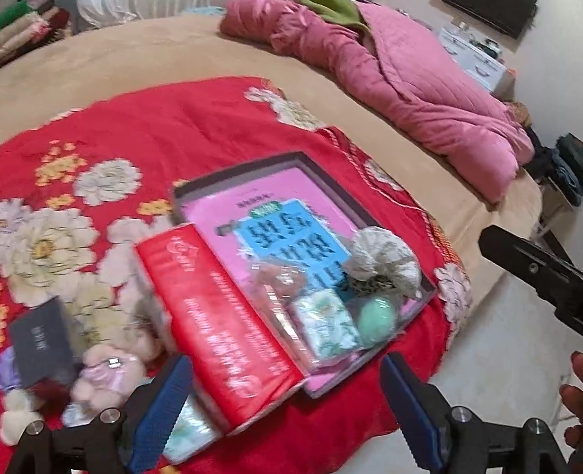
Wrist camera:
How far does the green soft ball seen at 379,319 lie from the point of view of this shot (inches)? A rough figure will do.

Maybe 12 in.

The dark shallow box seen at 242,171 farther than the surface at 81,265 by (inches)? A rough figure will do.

By about 5 in.

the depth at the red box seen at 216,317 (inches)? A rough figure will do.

8 in.

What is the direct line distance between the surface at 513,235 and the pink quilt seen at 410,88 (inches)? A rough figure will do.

That's roughly 29 in.

